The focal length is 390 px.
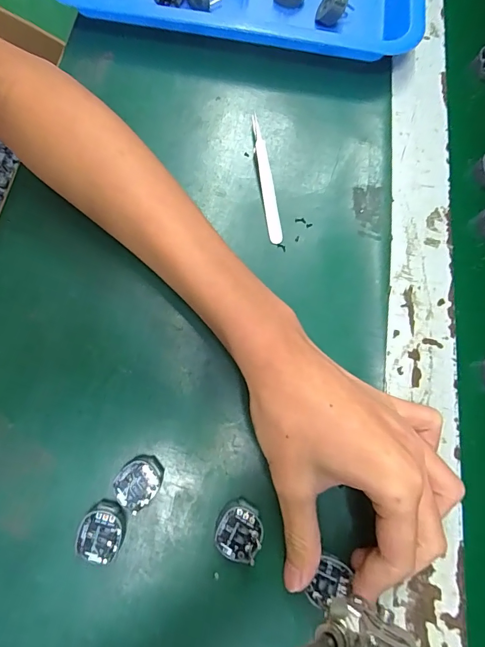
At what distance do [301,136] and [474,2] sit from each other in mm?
390

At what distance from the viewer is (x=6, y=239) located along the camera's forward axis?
265mm

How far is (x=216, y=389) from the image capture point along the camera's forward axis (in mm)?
262

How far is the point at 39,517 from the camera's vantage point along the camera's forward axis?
240 millimetres

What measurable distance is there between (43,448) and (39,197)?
178 millimetres

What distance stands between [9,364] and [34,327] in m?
0.028

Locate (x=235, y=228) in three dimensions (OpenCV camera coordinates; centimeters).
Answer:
(-0.6, -7.3, 28.9)

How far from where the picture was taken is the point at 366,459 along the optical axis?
207mm

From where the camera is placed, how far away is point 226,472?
0.252 meters

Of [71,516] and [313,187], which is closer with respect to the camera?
[71,516]

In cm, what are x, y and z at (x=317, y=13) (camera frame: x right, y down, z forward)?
(7.0, -28.5, 32.5)

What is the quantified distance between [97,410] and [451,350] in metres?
0.243

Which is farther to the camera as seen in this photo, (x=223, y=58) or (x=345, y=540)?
(x=223, y=58)

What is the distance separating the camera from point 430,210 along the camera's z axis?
306 millimetres

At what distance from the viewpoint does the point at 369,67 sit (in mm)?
330

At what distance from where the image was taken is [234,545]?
0.242 m

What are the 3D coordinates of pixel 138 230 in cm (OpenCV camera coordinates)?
(-6.4, -5.7, 22.5)

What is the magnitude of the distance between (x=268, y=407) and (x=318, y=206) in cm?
15.9

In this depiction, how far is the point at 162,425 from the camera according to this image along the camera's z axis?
256 mm

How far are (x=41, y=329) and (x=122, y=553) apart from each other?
14.5 cm
